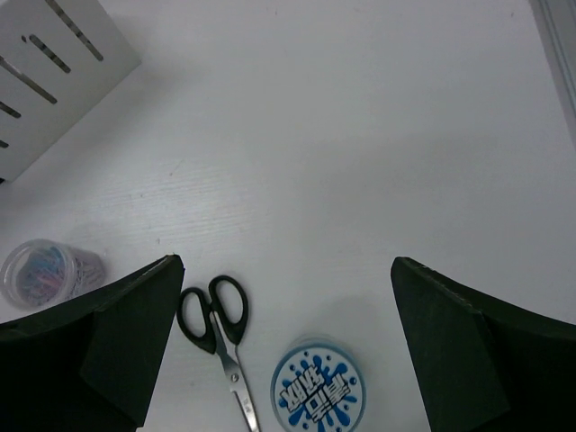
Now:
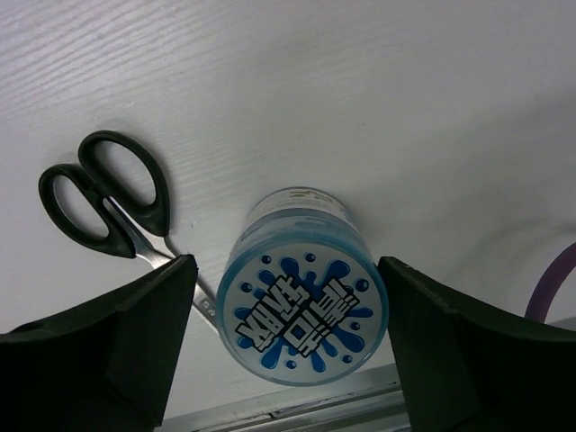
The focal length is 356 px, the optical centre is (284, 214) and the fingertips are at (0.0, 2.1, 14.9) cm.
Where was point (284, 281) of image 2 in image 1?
[312, 369]
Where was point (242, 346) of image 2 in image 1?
[280, 405]
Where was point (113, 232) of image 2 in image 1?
[208, 334]
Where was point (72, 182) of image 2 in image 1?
[198, 298]
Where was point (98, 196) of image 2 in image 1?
[209, 309]
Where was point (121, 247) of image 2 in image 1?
[209, 346]
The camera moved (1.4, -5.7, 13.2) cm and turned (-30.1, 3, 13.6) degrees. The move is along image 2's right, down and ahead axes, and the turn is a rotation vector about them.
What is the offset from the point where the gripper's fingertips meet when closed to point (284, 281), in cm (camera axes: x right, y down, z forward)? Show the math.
Same point in image 1: (312, 369)
Lens distortion: small
With the camera's turn undone = (312, 369) rotated by (30.1, -3, -13.6) degrees = (303, 167)
Shift in y = 167 - 281 = -114 px
Pixels from centre = 167 - 214 = -47 px
Depth = (focal length * move down - pixels from centre * move ahead) / shift = (356 * (-5.7) - (-47) * 13.2) / (-114) = (-2029.2 - (-620.4)) / (-114) = -1408.8 / (-114) = 12.4 cm
Right of the camera = (x - centre x) * depth / focal length = (284 - 284) * 12.4 / 356 = 0.0 cm
Down from the camera = (y - centre y) * depth / focal length = (281 - 214) * 12.4 / 356 = 2.3 cm
Offset = (right, down, depth) - fingertips = (0.0, 2.3, 12.4) - (0.0, 2.1, 14.9) = (0.0, 0.2, -2.5) cm
If I closed now, would that point be between the fingertips? maybe
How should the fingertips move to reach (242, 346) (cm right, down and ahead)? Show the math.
Same point in image 1: (280, 405)
Lens distortion: small
With the camera's turn undone = (280, 405) rotated by (30.1, -3, -13.6) degrees = (282, 202)
Shift in y = 202 - 346 = -144 px
Pixels from centre = 202 - 214 = -12 px
Depth = (focal length * move down - pixels from centre * move ahead) / shift = (356 * (-5.7) - (-12) * 13.2) / (-144) = (-2029.2 - (-158.4)) / (-144) = -1870.8 / (-144) = 13.0 cm
Right of the camera = (x - centre x) * depth / focal length = (242 - 284) * 13.0 / 356 = -1.5 cm
Down from the camera = (y - centre y) * depth / focal length = (346 - 214) * 13.0 / 356 = 4.8 cm
Offset = (right, down, depth) - fingertips = (-1.5, 4.8, 13.0) - (0.0, 2.1, 14.9) = (-1.5, 2.7, -1.9) cm
If I closed now, would that point be between the fingertips? maybe
